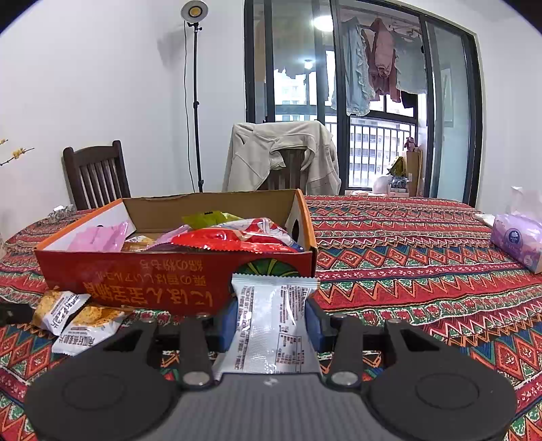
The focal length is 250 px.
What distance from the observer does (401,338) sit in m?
0.072

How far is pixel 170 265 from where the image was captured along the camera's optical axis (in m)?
0.193

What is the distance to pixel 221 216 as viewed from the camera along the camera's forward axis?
267 mm

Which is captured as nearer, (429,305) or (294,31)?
(429,305)

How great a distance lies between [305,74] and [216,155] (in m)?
1.020

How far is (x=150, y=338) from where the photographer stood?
7.4 centimetres

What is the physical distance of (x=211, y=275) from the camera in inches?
7.70

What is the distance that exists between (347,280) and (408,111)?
399.6 centimetres

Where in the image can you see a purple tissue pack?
(515, 241)

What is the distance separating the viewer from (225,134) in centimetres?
170.3

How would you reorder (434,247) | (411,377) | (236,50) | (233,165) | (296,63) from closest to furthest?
(411,377), (434,247), (233,165), (236,50), (296,63)

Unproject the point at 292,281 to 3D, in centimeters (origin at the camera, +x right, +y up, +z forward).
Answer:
(1.4, -2.3, 15.9)

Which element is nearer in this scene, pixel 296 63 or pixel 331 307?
pixel 331 307

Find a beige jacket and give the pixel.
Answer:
(277,157)

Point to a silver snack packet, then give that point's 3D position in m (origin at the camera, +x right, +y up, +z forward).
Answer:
(271, 325), at (0.000, -0.044, 0.133)

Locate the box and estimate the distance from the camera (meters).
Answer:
(152, 281), 0.202 meters

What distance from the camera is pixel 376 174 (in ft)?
11.583

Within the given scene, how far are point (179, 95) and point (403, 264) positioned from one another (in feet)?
6.257

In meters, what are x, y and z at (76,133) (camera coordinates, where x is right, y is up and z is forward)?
(-0.785, 0.449, 0.712)

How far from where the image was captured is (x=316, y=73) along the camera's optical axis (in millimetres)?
1722

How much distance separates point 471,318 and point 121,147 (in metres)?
1.367
